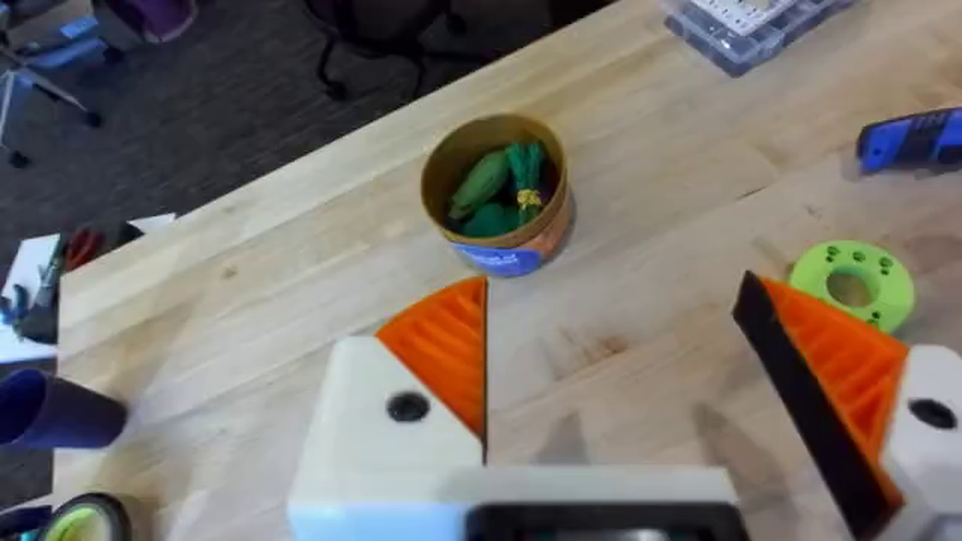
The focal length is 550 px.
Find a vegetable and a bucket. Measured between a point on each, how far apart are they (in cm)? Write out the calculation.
Vegetable: pixel (493, 178), depth ≈ 53.1 cm
Bucket: pixel (504, 226), depth ≈ 51.9 cm
Difference across the image ≈ 4.9 cm
Depth difference = 53.1 - 51.9 = 1.2 cm
Distance = sqrt(difference across the image^2 + depth difference^2) = sqrt(4.9^2 + 1.2^2) = 5.0 cm
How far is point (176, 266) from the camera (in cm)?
68.9
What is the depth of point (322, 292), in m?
0.614
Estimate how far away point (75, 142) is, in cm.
243.3
